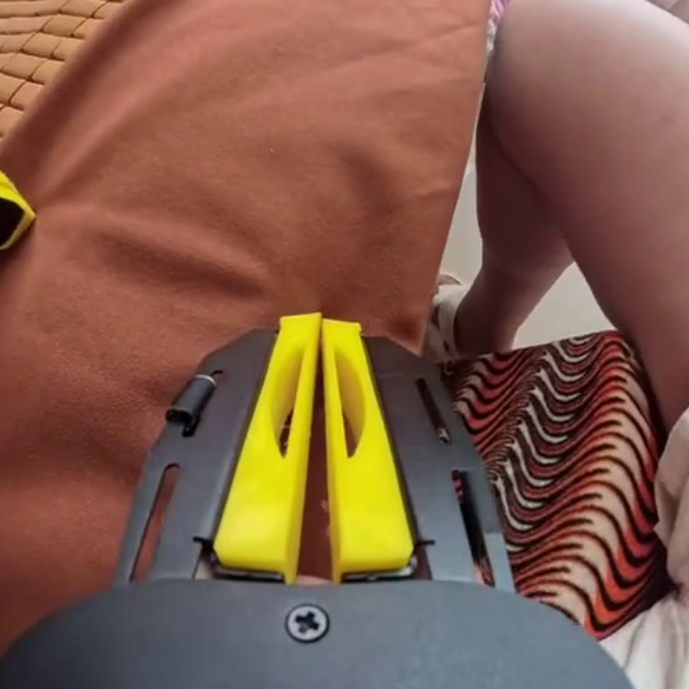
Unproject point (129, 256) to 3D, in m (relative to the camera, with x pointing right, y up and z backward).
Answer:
(-0.091, 0.037, -0.147)

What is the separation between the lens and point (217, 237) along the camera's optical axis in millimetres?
154

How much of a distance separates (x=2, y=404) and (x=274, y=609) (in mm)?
161

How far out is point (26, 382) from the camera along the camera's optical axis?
0.131m

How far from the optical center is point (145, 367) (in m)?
0.142

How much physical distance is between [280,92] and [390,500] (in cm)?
18.6

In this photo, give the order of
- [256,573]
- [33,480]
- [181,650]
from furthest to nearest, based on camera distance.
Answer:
[33,480]
[256,573]
[181,650]

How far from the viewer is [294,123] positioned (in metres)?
0.165

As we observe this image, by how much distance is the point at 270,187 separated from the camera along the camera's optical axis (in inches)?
6.33

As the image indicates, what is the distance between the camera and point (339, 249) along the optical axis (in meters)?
0.169

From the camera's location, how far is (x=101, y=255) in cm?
14.6

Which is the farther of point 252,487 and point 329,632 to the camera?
point 252,487

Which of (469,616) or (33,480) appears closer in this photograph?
(469,616)

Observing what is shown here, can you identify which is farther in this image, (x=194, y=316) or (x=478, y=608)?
(x=194, y=316)

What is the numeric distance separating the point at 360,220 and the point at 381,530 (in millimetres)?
138

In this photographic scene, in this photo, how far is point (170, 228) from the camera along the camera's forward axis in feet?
0.493

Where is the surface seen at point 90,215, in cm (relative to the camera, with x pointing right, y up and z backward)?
(-11.5, 5.7, -14.7)

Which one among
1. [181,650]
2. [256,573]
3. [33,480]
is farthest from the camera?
[33,480]

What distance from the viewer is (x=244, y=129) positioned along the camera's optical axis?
162mm

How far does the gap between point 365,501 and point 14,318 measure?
0.549ft

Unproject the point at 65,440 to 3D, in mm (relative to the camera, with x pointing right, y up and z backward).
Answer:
(-114, -42, -134)

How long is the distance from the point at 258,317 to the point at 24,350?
10.5 centimetres

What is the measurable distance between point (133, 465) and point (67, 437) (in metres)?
0.032
